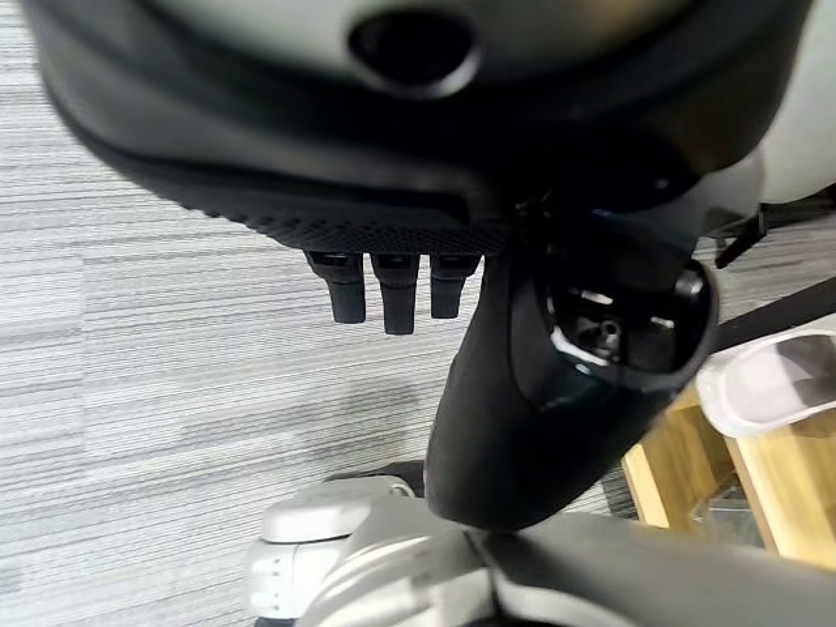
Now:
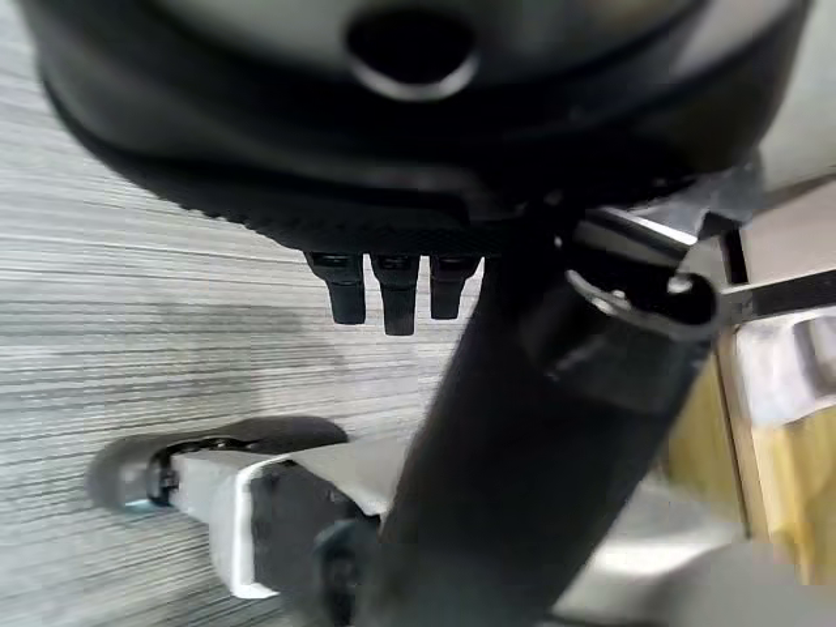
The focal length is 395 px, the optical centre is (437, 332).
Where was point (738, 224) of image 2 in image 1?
on the gripper
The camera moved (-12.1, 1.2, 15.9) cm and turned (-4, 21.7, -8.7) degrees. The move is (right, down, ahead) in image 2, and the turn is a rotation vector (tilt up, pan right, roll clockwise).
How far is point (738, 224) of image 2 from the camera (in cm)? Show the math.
In image 1: it moves with the camera, so can't triangulate
Depth ≈ 6.0 cm
